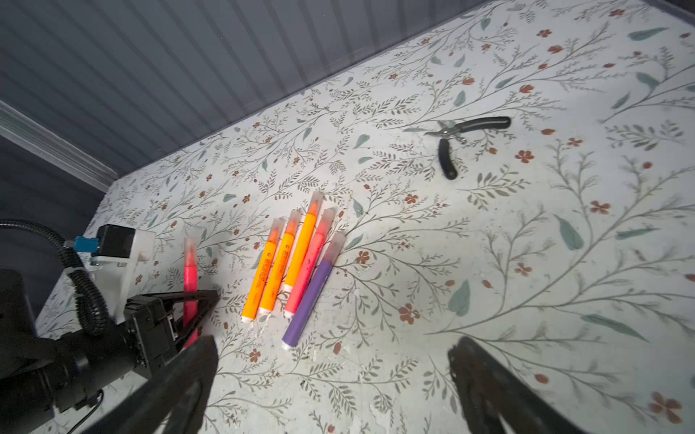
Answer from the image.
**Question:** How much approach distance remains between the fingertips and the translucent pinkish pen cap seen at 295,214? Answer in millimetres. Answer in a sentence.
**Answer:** Along where the gripper points, the separation between its tips and the translucent pinkish pen cap seen at 295,214 is 251 mm.

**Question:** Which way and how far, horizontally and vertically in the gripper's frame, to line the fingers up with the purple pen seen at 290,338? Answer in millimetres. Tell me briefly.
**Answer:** The gripper should go 45 mm left and 141 mm down.

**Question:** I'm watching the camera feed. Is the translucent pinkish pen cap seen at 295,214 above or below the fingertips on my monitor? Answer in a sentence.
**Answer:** The translucent pinkish pen cap seen at 295,214 appears above the fingertips in the image.

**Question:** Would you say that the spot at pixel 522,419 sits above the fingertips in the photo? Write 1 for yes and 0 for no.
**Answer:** 0.

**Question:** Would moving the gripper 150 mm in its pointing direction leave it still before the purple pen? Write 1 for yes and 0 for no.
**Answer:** 0

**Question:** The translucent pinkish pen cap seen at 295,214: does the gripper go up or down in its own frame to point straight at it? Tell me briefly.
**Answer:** You'd move down.

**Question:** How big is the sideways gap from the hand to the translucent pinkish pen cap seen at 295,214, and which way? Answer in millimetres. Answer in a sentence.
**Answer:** Relative to the jaws, the side-to-side position of the translucent pinkish pen cap seen at 295,214 is 53 mm left.

